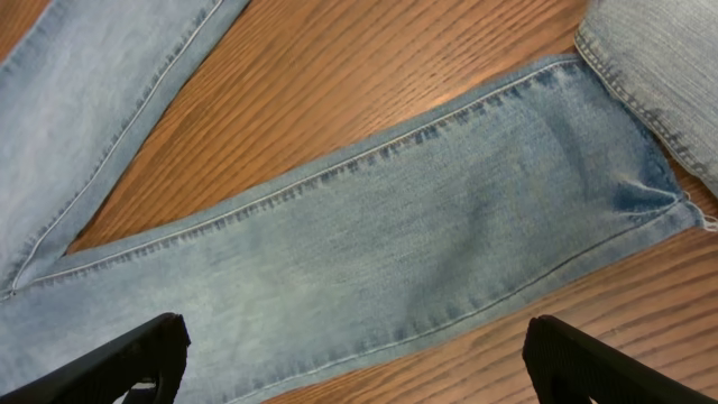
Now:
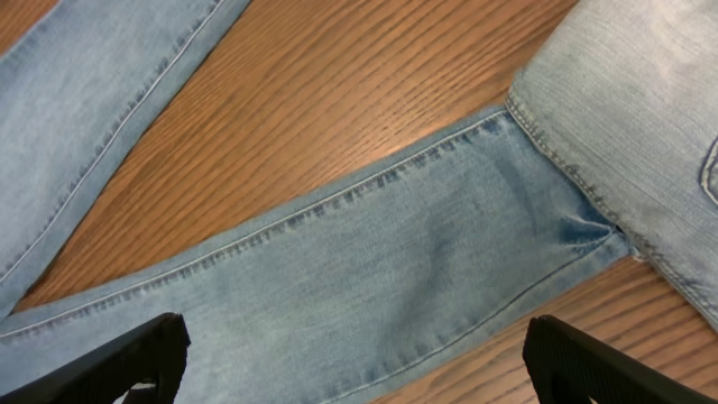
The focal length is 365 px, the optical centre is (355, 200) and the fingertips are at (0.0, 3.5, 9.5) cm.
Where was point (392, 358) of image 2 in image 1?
[422, 319]
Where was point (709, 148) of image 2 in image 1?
out of view
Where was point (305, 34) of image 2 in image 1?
out of view
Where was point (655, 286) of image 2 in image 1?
out of view
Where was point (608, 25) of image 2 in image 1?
out of view
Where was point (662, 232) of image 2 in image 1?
out of view
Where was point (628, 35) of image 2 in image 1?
out of view
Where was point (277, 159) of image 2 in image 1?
[318, 109]
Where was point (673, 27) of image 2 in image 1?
out of view
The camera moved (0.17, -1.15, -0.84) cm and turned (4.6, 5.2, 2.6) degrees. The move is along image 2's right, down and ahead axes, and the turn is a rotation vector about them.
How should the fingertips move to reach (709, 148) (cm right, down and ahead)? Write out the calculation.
Same point in image 1: out of view, so can't triangulate
Depth ≈ 20.1 cm
Right of the camera ≈ 19.7 cm
Down from the camera ≈ -2.9 cm
From the fingertips = (right, down, depth) - fingertips = (19.7, -2.9, 20.1) - (0.0, 3.5, 9.5) = (19.7, -6.4, 10.6) cm
Is that point where the fingertips would close? no
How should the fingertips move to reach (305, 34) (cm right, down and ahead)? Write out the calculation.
Same point in image 1: out of view, so can't triangulate
Depth ≈ 29.9 cm
Right of the camera = (x - centre x) * depth / focal length = (305 - 355) * 29.9 / 365 = -4.1 cm
Down from the camera = (y - centre y) * depth / focal length = (34 - 200) * 29.9 / 365 = -13.6 cm
From the fingertips = (right, down, depth) - fingertips = (-4.1, -13.6, 29.9) - (0.0, 3.5, 9.5) = (-4.1, -17.1, 20.4) cm
Is that point where the fingertips would close? no
